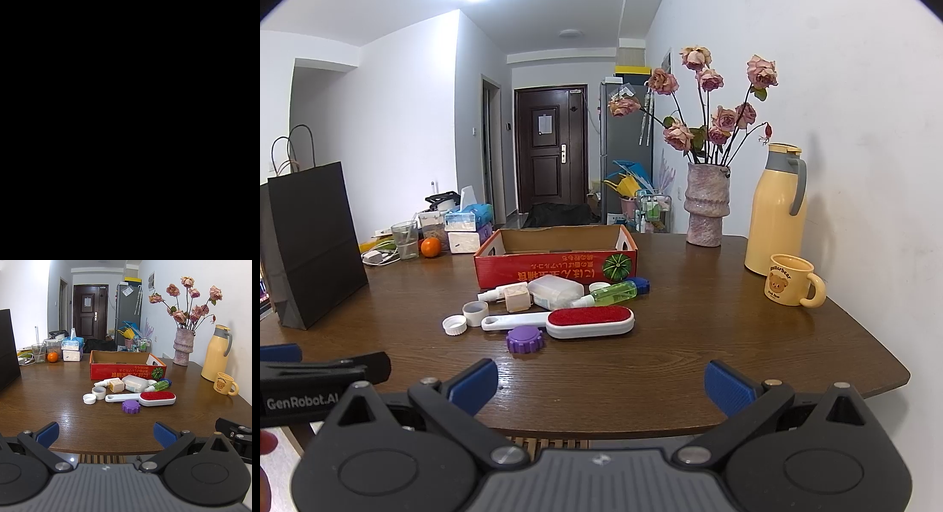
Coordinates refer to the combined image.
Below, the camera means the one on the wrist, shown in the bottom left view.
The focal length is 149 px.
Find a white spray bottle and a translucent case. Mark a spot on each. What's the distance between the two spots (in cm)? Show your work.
White spray bottle: pixel (104, 382), depth ≈ 54.5 cm
Translucent case: pixel (134, 384), depth ≈ 51.5 cm
Difference across the image ≈ 10.6 cm
Depth difference = 54.5 − 51.5 = 3.0 cm
Straight-line distance = √(difference across the image² + depth difference²) = √(10.6² + 3.0²) = 11.0 cm
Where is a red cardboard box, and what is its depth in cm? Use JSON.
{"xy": [127, 371], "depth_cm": 60.2}
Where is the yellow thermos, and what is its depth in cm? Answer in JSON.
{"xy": [216, 353], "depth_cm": 60.4}
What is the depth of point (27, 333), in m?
2.743
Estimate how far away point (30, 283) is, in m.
2.241
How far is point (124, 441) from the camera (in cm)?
32.5
